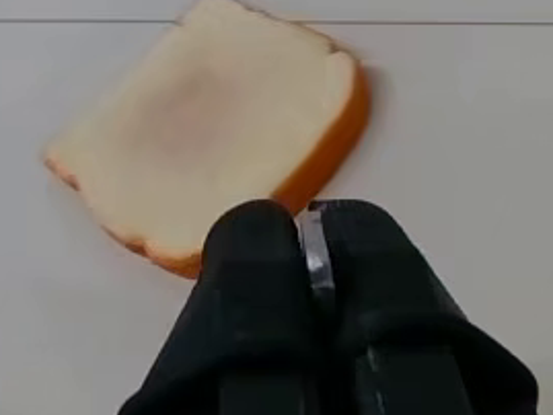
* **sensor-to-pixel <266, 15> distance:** 12.7 in
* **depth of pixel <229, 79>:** 12.0 in
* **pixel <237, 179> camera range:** 10.5 in
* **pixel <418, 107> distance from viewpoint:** 10.3 in
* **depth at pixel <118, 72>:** 15.0 in
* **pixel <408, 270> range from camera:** 3.0 in
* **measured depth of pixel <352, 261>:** 3.1 in
